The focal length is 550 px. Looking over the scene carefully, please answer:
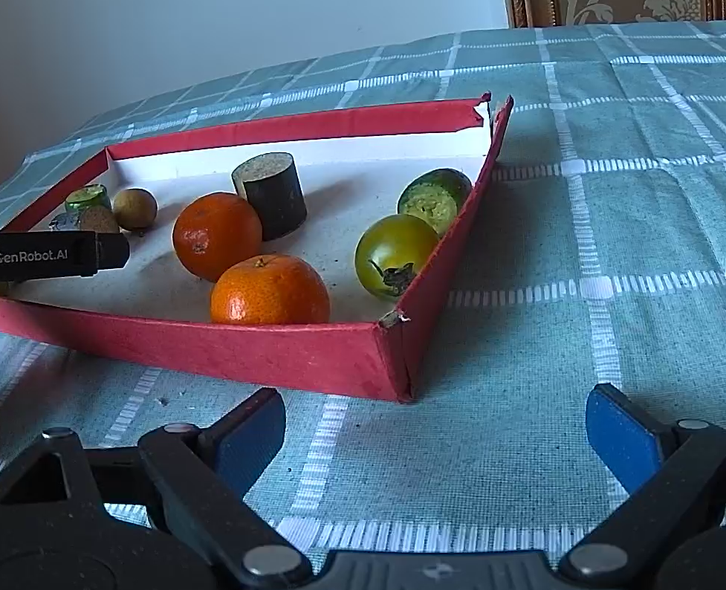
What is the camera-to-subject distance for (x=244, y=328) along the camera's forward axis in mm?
176

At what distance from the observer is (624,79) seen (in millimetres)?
380

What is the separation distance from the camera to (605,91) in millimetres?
363

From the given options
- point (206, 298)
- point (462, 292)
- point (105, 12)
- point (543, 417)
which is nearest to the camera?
point (543, 417)

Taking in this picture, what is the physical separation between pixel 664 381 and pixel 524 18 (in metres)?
0.756

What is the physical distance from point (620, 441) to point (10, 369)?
28.6 cm

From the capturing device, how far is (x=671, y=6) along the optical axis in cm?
73.0

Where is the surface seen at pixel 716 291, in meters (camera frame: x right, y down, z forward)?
(0.132, 0.000, 0.179)

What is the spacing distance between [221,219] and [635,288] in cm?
18.3

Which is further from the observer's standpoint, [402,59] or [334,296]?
[402,59]

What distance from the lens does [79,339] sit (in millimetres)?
231

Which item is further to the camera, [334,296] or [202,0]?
[202,0]

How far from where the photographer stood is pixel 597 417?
0.413 feet

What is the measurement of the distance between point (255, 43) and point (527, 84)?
59.3 cm

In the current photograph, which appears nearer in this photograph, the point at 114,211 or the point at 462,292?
the point at 462,292

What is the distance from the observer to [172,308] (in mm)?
258

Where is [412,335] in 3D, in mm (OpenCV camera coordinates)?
(16, 13, 177)

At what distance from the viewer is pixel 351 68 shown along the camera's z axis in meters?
0.565

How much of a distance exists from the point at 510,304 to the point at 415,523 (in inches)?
3.86

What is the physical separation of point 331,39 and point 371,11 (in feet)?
0.265

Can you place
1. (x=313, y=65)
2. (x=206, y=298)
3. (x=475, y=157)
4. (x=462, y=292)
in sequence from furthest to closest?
(x=313, y=65) → (x=475, y=157) → (x=206, y=298) → (x=462, y=292)

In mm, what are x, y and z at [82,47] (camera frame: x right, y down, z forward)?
(-511, -421, 826)

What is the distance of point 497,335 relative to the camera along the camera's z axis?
0.196 m
